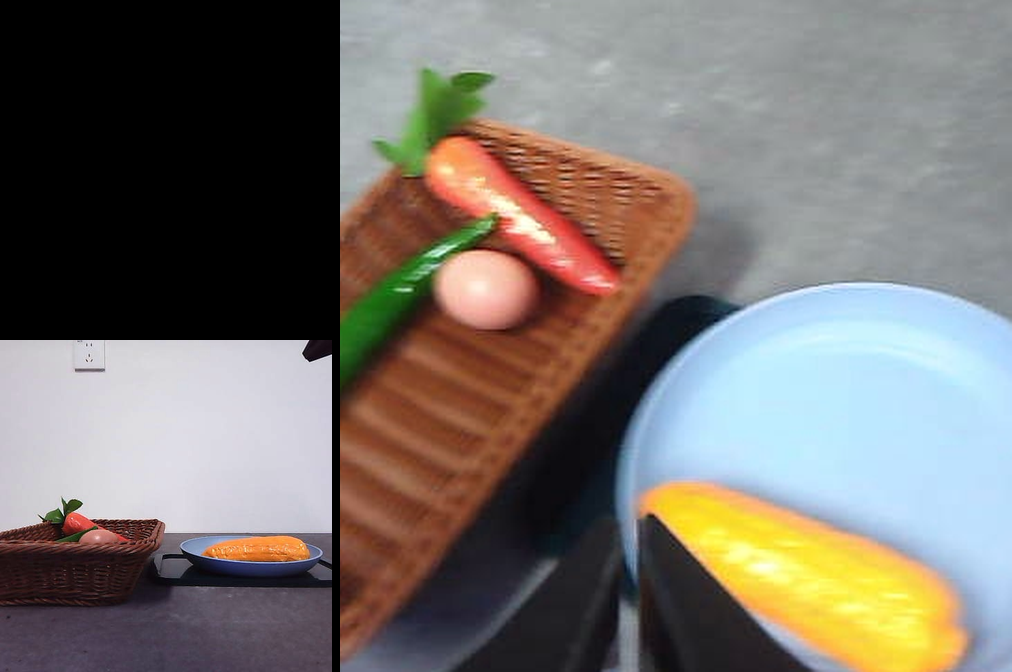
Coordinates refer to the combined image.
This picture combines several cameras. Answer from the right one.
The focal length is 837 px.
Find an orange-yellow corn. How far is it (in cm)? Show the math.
Position in the image: (806, 585)
Opposite edges: (646, 497), (962, 655)
Size in the image = √((962 - 646)² + (655 - 497)²) = 353 px
Actual size ≈ 13.7 cm
Distance = focal length × actual size / size in the image = 837 × 13.7 / 353 = 32.5 cm
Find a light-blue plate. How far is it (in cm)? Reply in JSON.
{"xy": [890, 399], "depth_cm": 40.3}
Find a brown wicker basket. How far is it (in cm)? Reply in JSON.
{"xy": [389, 455], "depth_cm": 44.8}
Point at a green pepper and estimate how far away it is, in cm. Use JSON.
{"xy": [359, 343], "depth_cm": 46.8}
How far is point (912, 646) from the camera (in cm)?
30.1
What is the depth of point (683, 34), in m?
0.648
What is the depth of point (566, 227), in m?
0.483
